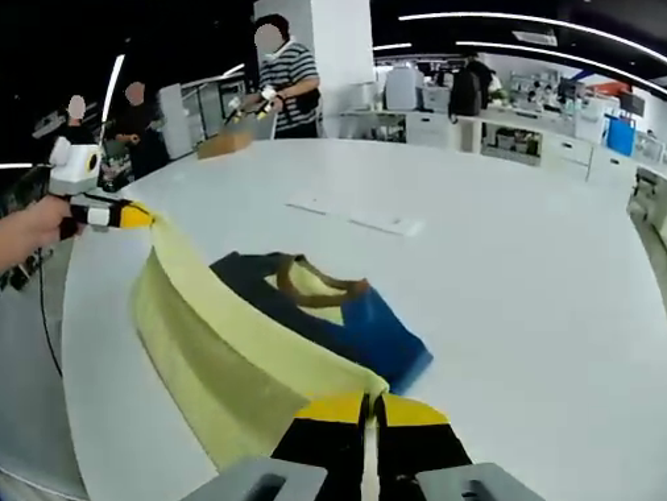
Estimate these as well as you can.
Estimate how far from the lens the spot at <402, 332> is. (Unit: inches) 10.3
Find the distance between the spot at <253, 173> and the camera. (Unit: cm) 85.7
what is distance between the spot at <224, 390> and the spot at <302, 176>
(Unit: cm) 64.9
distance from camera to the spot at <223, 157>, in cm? 125.4
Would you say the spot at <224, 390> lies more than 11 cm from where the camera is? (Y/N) Y.
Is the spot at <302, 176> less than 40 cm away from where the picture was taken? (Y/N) N.
